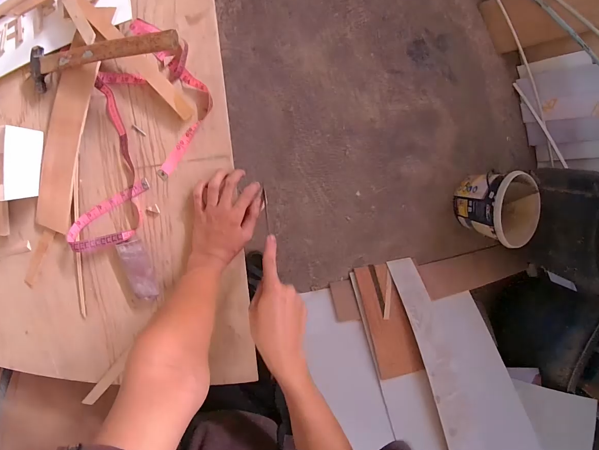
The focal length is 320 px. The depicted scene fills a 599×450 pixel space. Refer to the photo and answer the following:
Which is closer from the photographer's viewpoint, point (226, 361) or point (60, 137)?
point (60, 137)

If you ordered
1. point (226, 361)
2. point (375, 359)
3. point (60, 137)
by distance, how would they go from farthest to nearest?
point (375, 359), point (226, 361), point (60, 137)

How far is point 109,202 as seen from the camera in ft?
1.521

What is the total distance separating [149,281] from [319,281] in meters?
0.947

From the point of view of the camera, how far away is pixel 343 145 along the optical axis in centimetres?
130.9

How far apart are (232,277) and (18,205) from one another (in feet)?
1.436

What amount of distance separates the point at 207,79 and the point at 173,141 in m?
0.120

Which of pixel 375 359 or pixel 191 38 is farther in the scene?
pixel 375 359

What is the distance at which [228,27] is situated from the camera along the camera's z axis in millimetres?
1115

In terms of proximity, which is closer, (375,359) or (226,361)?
(226,361)

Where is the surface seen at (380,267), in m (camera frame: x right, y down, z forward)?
(0.370, 0.190, 1.382)

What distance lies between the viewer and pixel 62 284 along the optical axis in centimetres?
47.1

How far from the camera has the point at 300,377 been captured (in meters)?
0.387

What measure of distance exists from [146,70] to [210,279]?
0.355m

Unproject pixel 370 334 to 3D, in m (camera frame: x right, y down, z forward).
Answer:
(0.291, 0.427, 1.175)

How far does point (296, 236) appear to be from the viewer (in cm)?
131.5

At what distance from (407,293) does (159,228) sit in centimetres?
107.5

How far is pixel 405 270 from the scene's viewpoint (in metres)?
1.361

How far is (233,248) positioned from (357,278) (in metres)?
0.970

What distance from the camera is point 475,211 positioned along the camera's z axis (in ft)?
4.075

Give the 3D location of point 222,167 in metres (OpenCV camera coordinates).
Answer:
(-0.122, -0.092, 0.486)

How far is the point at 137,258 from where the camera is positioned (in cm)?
46.3

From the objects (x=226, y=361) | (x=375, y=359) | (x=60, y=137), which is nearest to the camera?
(x=60, y=137)
